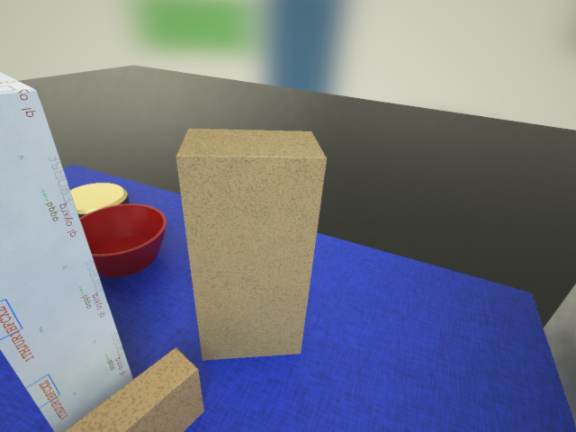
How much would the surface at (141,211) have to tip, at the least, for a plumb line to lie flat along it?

15 deg

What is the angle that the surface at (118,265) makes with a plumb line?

20 deg

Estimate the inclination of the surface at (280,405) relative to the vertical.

90 deg

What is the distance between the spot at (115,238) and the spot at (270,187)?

31 cm

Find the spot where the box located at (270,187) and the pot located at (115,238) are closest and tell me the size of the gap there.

9 cm

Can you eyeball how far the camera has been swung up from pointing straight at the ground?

58 deg

